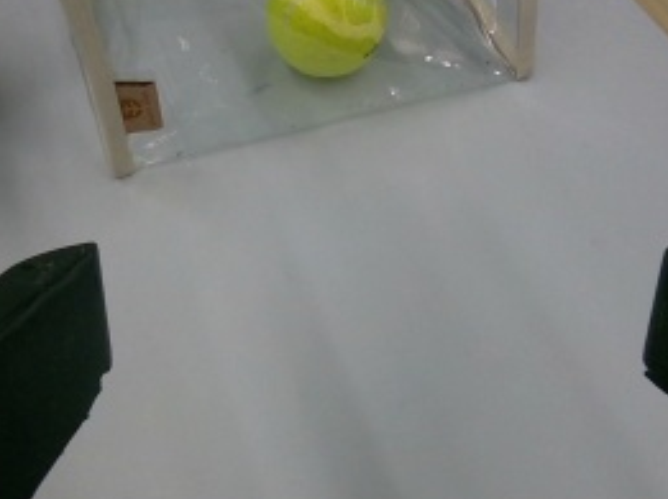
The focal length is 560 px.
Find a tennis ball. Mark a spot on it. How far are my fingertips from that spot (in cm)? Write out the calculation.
Where the fingertips would meet: pixel (373, 262), depth ~ 11.2 cm
Tennis ball: pixel (323, 3), depth ~ 26.9 cm
Forward = object depth - fingertip depth = 26.9 - 11.2 = 15.7 cm
Right of the fingertips ~ -1.1 cm
Down from the fingertips ~ -11.6 cm
Total distance = sqrt(forward**2 + right**2 + down**2) = sqrt(15.7**2 + (-1.1)**2 + (-11.6)**2) = 19.6 cm
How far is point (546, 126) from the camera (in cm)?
32.3
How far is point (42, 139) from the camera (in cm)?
29.6
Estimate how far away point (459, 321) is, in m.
0.26
